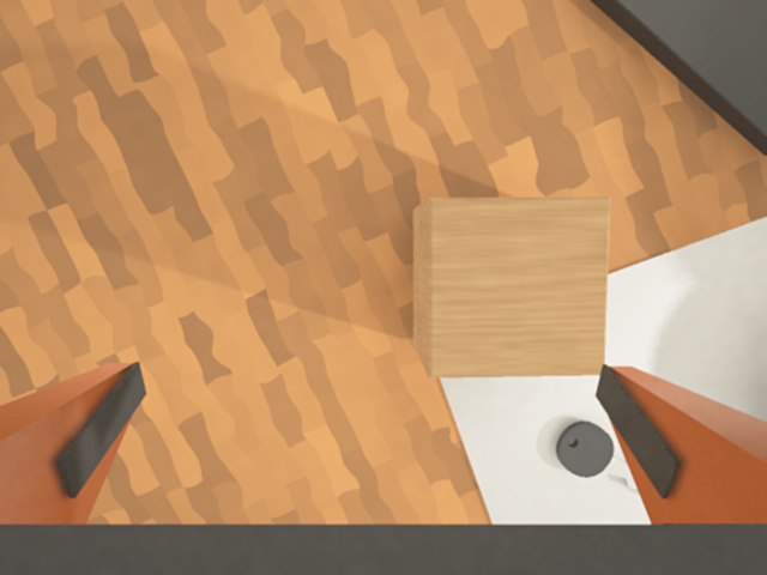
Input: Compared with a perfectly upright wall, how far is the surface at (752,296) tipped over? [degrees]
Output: 90
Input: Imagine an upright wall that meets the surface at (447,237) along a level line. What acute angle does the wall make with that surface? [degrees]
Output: 90
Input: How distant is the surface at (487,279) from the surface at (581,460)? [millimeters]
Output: 99
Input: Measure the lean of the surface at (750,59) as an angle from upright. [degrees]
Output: 90
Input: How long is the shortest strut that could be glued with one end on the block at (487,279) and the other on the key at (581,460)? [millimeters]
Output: 34
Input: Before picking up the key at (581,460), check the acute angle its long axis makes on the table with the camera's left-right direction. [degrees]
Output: 41
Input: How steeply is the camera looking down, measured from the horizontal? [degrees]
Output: 85
